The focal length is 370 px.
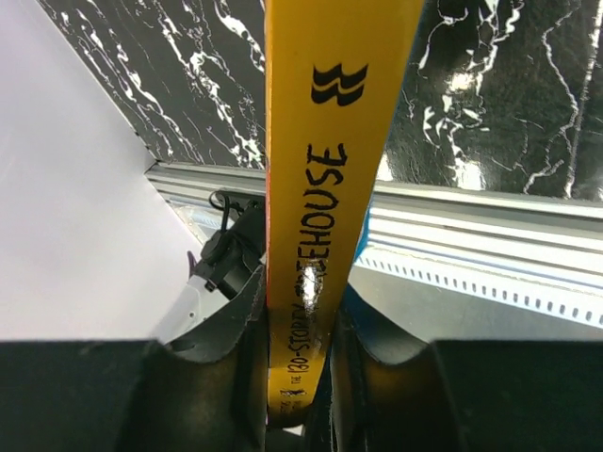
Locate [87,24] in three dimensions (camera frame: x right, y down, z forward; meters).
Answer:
(-0.268, -0.253, 0.448)

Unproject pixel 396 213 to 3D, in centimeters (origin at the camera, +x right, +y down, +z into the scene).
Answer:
(10.1, -1.9, 41.0)

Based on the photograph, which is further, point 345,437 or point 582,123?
point 582,123

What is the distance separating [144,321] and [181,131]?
1.464 ft

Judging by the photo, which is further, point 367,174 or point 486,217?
point 486,217

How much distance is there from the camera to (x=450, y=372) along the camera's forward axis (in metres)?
0.034

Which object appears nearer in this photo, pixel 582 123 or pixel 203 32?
pixel 582 123

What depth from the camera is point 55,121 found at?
580 millimetres

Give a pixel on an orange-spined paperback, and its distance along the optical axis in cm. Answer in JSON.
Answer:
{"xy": [339, 141], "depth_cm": 6.9}

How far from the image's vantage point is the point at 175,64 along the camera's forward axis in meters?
0.418

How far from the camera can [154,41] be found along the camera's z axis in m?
0.407

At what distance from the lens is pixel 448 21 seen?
23.9 centimetres

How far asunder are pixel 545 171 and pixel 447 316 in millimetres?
288

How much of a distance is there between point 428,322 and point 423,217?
0.235 metres

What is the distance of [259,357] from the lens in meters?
0.096

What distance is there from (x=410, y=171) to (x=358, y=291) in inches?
11.56

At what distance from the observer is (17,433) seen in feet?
0.097

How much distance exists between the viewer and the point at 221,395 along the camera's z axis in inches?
2.18
